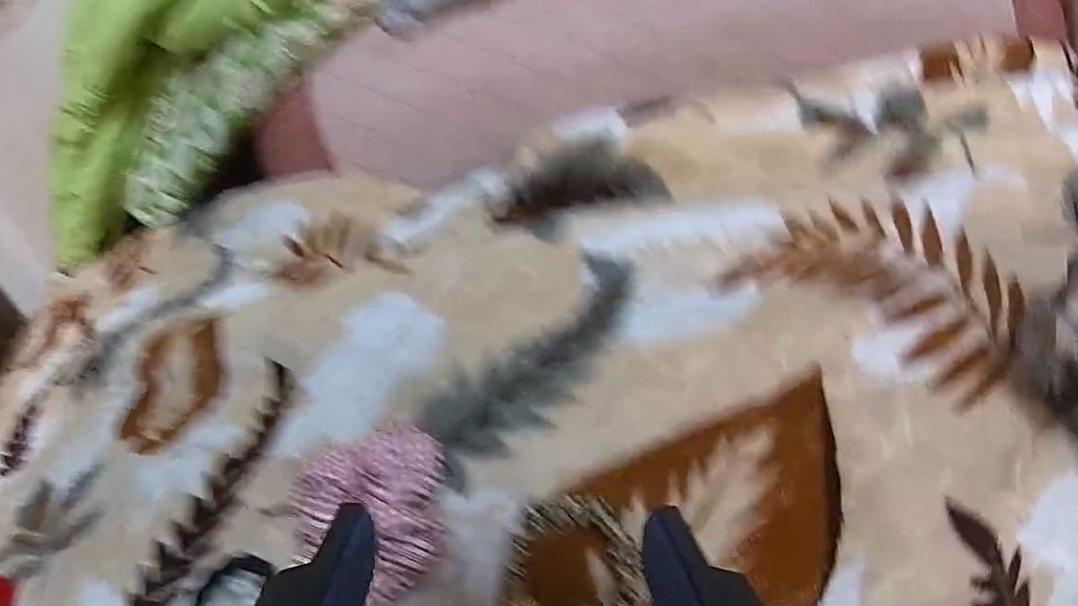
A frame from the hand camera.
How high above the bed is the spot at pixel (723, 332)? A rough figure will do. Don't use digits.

Zero centimetres

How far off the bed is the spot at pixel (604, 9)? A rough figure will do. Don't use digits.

Nine centimetres

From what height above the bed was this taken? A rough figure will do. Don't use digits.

Twenty-one centimetres

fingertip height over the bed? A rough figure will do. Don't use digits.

Ten centimetres

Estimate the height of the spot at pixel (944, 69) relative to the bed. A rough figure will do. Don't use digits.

Two centimetres

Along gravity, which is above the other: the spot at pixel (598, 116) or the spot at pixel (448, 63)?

The spot at pixel (448, 63)

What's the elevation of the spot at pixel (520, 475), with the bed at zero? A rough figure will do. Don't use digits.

Zero centimetres

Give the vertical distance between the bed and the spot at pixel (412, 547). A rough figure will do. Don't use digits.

Two centimetres

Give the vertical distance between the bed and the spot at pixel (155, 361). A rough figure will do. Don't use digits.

Two centimetres

